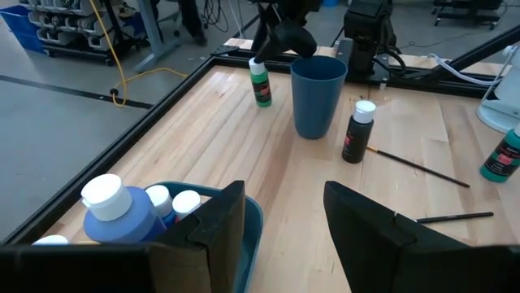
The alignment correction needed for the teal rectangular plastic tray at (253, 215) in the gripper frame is 1.9 cm left and 10.4 cm down.
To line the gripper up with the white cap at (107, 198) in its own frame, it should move 11.5 cm left and 3.7 cm down.
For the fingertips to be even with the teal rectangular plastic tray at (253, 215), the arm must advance 13.9 cm.
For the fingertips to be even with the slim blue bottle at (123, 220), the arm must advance 6.5 cm.
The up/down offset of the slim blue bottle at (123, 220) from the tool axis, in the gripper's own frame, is 6.0 cm down.
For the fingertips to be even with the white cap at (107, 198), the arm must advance 5.8 cm.
